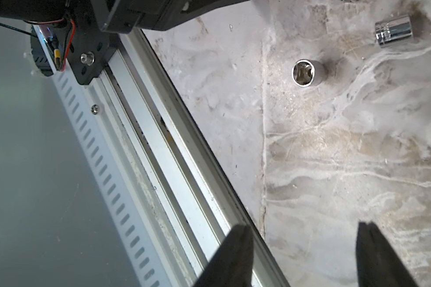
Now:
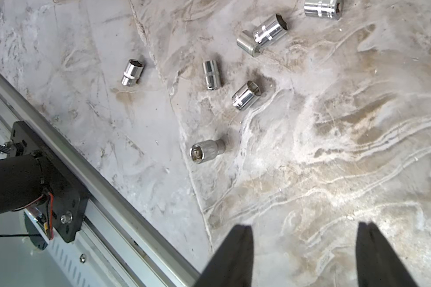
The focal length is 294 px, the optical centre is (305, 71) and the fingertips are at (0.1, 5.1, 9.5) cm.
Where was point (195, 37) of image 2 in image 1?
out of view
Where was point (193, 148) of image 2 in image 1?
[299, 64]
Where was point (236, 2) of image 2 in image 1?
out of view
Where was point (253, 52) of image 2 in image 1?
out of view
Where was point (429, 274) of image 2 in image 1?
out of view
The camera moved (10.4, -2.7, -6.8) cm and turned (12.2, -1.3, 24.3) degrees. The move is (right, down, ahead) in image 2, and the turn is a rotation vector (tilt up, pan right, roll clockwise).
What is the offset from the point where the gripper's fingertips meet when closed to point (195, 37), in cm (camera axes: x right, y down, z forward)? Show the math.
Match in image 1: out of view, so can't triangulate
Depth ≈ 29.2 cm
Right of the camera ≈ -10.9 cm
Down from the camera ≈ -3.2 cm
Offset = (right, down, depth) − fingertips = (-10.9, -3.2, 29.2) − (0.1, 5.1, 9.5) = (-11.0, -8.3, 19.7) cm
Between the fingers? no
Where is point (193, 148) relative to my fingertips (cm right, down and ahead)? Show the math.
Match in image 1: (299, 64)
Lens distortion: small
Without the rotation = (299, 64) rotated by (-12.2, 1.3, -24.3) degrees = (316, 127)
Disparity in x = 316 − 193 = 123 px
Pixels from centre = 316 − 305 = 11 px
Depth = (focal length × move right − pixels from centre × move ahead) / disparity = (294 × 10.4 − 11 × (-6.8)) / 123 = (3057.6 − (-74.8)) / 123 = 3132.4 / 123 = 25.5 cm
Right of the camera ≈ -9.7 cm
Down from the camera ≈ 6.2 cm
Offset = (right, down, depth) − fingertips = (-9.7, 6.2, 25.5) − (0.1, 5.1, 9.5) = (-9.8, 1.1, 16.0) cm
Between the fingers? no
